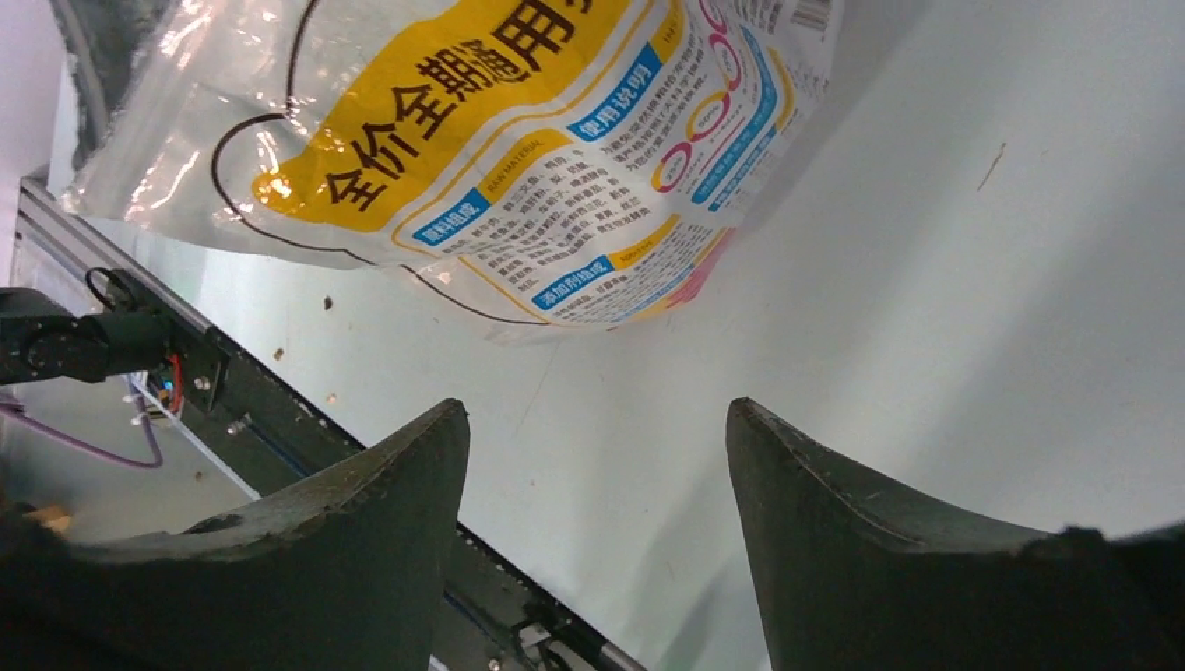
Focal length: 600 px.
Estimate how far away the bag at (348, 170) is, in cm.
19.9
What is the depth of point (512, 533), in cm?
46.6
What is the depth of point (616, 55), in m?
0.15
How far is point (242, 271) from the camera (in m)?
0.57
